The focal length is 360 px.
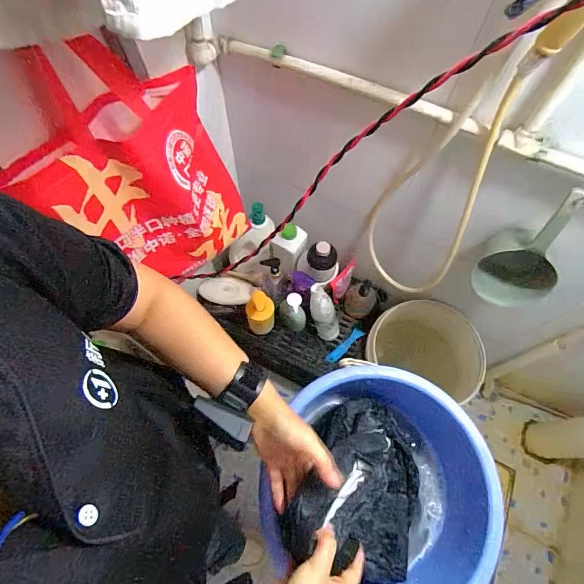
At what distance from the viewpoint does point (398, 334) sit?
1.162m

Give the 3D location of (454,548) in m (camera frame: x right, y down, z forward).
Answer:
(0.244, 0.386, 0.546)

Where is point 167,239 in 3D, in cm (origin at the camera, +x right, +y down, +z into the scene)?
(-22.3, -9.5, 65.2)

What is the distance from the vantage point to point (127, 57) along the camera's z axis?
0.511 metres

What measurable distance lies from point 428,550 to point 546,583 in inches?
35.84

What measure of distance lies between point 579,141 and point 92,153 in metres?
0.716

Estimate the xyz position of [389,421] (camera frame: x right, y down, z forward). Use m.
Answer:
(0.164, 0.219, 0.613)

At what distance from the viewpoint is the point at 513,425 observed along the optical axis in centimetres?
128.3

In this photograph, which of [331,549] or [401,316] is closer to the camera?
[331,549]

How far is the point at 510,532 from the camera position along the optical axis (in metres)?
1.162

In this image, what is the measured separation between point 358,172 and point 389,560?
28.27 inches

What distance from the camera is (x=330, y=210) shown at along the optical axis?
960 mm

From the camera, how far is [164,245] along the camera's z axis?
660mm

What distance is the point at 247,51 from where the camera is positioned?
0.661 meters

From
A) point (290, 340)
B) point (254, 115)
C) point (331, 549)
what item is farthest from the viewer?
point (290, 340)

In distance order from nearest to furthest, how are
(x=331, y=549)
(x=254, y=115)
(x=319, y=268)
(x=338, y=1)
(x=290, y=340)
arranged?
(x=331, y=549) → (x=338, y=1) → (x=254, y=115) → (x=319, y=268) → (x=290, y=340)

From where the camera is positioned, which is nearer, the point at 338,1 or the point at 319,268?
the point at 338,1

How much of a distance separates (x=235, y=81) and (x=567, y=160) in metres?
0.588

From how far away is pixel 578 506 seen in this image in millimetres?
1143

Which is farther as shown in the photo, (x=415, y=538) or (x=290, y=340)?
(x=290, y=340)

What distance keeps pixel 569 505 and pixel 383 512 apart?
40.31 inches

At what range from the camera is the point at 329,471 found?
0.394m

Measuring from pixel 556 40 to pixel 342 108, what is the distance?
0.324 metres
